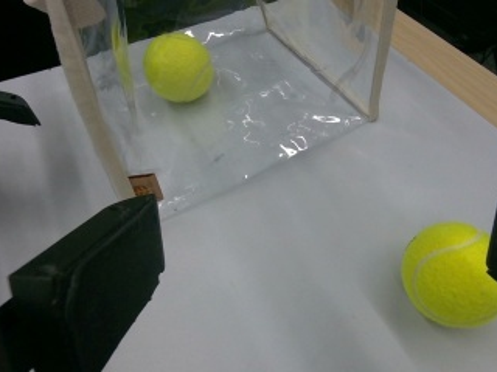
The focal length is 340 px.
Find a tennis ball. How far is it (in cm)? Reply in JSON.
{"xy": [457, 296], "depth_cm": 19.2}
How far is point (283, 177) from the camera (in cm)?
30.4
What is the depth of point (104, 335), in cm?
6.2
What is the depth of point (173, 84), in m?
0.323
